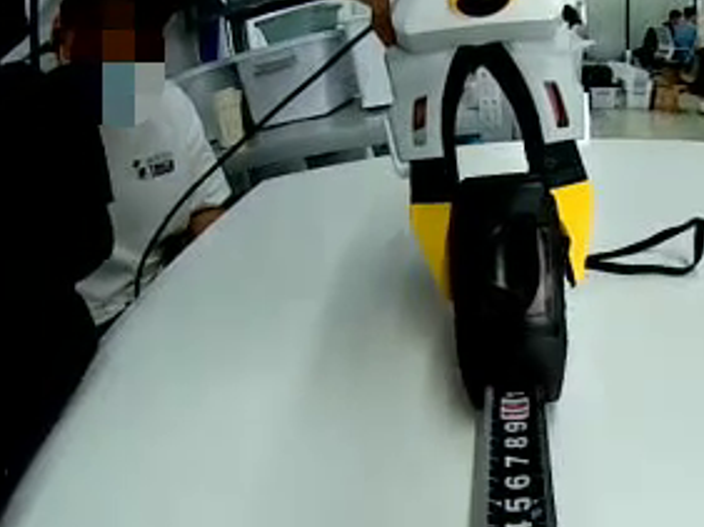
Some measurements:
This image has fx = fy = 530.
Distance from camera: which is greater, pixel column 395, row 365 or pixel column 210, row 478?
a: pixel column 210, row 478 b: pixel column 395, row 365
b: pixel column 395, row 365
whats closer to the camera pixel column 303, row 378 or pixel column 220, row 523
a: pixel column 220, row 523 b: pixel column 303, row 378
a: pixel column 220, row 523
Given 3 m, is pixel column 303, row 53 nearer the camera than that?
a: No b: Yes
b: Yes
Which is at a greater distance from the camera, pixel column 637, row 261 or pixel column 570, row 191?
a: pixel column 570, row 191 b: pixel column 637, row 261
b: pixel column 637, row 261
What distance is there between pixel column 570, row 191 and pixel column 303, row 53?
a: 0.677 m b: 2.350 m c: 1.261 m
c: 1.261 m
